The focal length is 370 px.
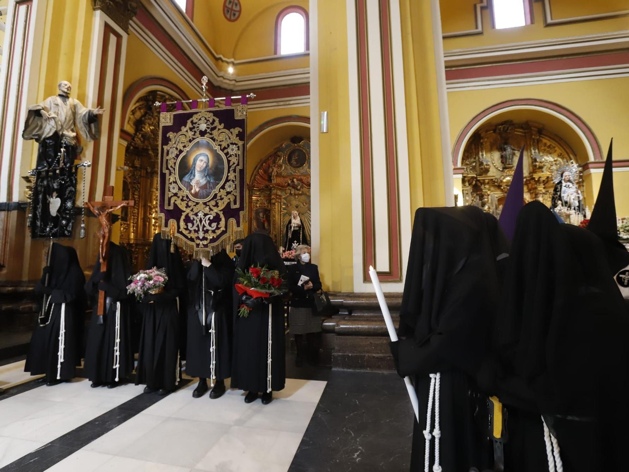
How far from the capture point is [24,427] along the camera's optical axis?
9.03ft

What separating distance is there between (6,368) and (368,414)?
4.30m

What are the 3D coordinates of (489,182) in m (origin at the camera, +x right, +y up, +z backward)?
(5.71, 1.76, -12.01)

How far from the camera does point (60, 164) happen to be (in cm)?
613

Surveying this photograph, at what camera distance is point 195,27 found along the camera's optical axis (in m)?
10.7

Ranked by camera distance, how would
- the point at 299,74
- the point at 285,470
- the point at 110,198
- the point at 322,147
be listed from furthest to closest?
the point at 299,74
the point at 322,147
the point at 110,198
the point at 285,470

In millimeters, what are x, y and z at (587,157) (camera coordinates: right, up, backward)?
(7939, 2280, -10745)

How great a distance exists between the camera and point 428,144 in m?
5.01

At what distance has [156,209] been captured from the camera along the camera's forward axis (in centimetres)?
1025

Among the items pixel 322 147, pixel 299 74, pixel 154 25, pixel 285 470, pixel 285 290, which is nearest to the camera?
pixel 285 470

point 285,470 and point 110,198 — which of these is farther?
point 110,198

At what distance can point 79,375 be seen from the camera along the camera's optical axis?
4111 millimetres

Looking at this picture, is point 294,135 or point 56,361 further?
point 294,135

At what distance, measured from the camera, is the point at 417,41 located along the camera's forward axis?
5.24 m

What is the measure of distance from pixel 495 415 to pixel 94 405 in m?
3.30

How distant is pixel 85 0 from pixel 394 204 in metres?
7.04

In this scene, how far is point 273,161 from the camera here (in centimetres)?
1292

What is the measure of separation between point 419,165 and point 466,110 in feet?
24.8

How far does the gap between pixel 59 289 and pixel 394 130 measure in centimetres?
428

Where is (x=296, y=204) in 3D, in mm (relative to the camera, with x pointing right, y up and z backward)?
(-615, 1088, -12545)

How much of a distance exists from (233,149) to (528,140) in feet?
35.7

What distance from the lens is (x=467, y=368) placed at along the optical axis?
129 cm

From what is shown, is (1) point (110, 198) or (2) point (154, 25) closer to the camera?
(1) point (110, 198)
